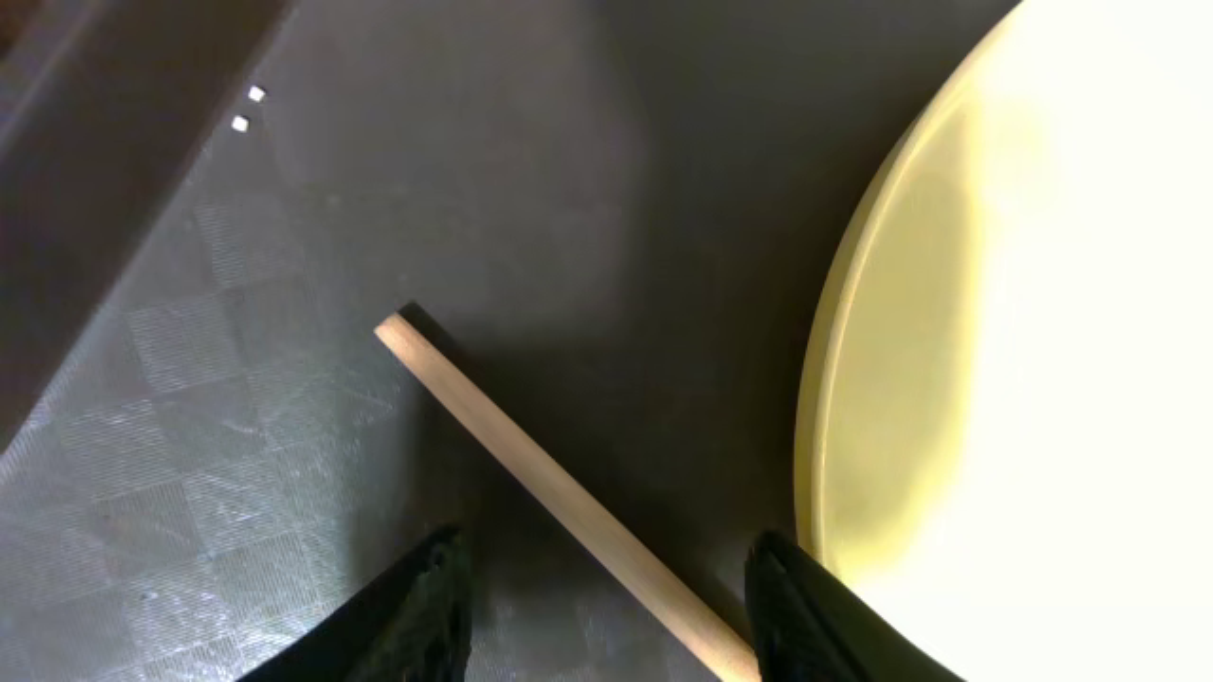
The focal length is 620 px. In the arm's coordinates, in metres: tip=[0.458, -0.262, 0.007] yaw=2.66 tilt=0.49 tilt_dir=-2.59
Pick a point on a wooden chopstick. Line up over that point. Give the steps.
Wooden chopstick: pixel (531, 470)
Spot straight below the gripper: (591, 540)
Offset right in the picture ≈ -0.011 m
Offset up in the picture ≈ 0.012 m
Picture right, in the arm's axes = (cos(yaw), sin(yaw)) = (cos(2.66), sin(2.66)) = (-0.886, 0.463)
Picture up, in the arm's axes = (-sin(yaw), cos(yaw)) = (-0.463, -0.886)
Move = offset right × picture right + offset up × picture up = -0.011 × (-0.886, 0.463) + 0.012 × (-0.463, -0.886) = (0.004, -0.016) m
Goal = tip + move = (0.458, -0.262) + (0.004, -0.016) = (0.462, -0.278) m
Distance to move = √(0.004² + (-0.016)²) = 0.016 m
Already lined up (within 0.02 m)? 0.016 < 0.02, so yes
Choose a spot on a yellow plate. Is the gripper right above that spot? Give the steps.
Yellow plate: pixel (1026, 341)
Spot straight below the gripper: (591, 540)
Offset right in the picture ≈ 0.085 m
Offset up in the picture ≈ 0.034 m
Picture right, in the arm's axes = (cos(yaw), sin(yaw)) = (cos(2.66), sin(2.66)) = (-0.886, 0.463)
Picture up, in the arm's axes = (-sin(yaw), cos(yaw)) = (-0.463, -0.886)
Move = offset right × picture right + offset up × picture up = 0.085 × (-0.886, 0.463) + 0.034 × (-0.463, -0.886) = (-0.091, 0.009) m
Goal = tip + move = (0.458, -0.262) + (-0.091, 0.009) = (0.367, -0.253) m
Distance to move = √((-0.091)² + 0.009²) = 0.091 m
Lined up (within 0.02 m)? 0.091 ≥ 0.02, so no
